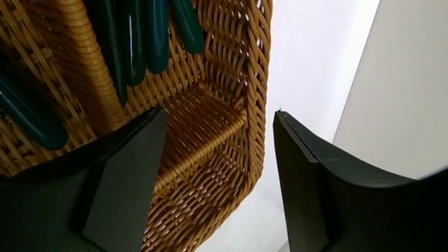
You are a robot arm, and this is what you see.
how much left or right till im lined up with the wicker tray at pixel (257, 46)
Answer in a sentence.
To line the gripper up with the wicker tray at pixel (257, 46), it needs to move 2.3 cm to the right.
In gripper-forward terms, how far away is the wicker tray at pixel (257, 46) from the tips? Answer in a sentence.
The forward offset of the wicker tray at pixel (257, 46) from the gripper's fingertips along the tool axis is 5.9 cm.
